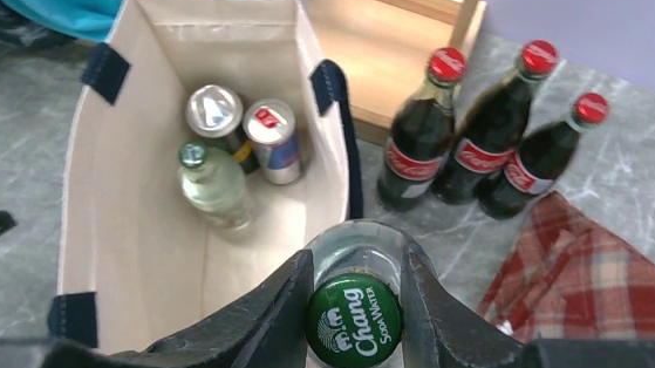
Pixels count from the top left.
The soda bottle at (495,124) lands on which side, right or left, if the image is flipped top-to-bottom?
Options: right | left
right
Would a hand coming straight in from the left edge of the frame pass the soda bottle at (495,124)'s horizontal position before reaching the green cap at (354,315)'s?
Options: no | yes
no
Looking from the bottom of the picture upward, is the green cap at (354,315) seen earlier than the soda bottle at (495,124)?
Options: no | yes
yes
